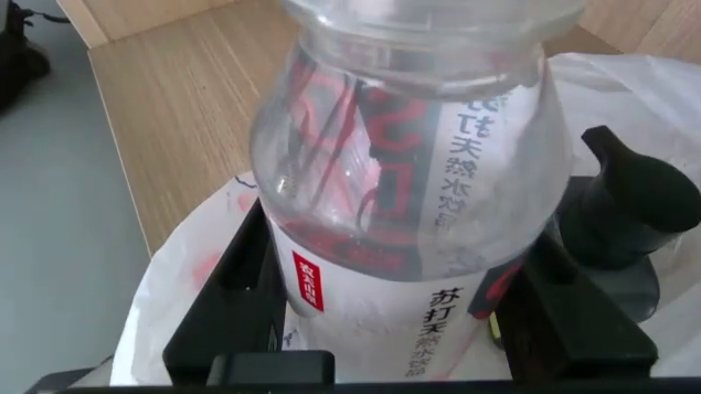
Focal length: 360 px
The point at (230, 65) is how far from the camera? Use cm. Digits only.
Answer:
37.2
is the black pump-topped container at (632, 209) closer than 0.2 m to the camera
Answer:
Yep.
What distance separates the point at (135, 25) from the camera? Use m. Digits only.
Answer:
0.400
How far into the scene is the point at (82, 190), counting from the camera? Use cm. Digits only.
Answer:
112.7
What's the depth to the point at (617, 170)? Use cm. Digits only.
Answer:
13.0
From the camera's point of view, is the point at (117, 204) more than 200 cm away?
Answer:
Nope.
